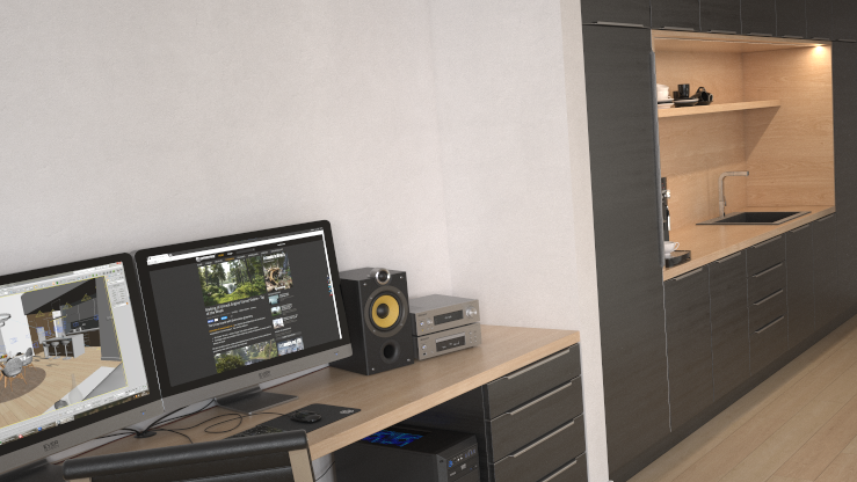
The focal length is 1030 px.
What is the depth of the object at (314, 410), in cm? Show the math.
Endpoints: (245, 433), (359, 410)
Physical size ≈ 34.0 cm
Size in the image = √((359 − 245)² + (433 − 410)²) = 116 px
Depth = focal length × physical size / size in the image = 1030 × 34.0 / 116 = 301.9 cm
